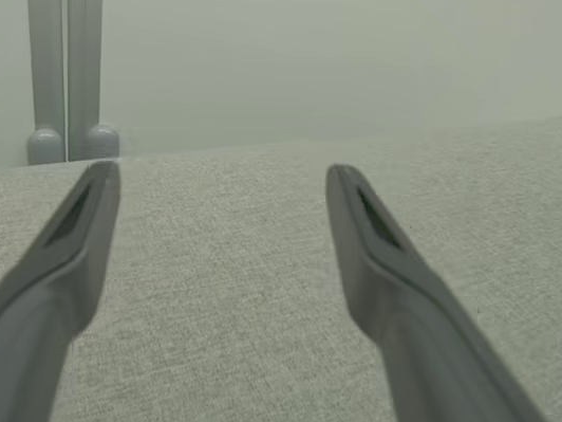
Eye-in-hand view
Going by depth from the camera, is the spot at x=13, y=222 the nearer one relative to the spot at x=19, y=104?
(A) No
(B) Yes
B
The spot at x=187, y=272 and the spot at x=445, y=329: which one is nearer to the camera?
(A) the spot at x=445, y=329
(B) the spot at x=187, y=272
A
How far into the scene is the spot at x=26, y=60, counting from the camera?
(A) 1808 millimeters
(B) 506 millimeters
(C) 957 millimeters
B
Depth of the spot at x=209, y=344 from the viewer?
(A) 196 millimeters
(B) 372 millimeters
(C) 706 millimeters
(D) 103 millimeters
A
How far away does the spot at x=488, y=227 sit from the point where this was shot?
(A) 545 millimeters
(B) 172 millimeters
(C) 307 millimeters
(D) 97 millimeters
C
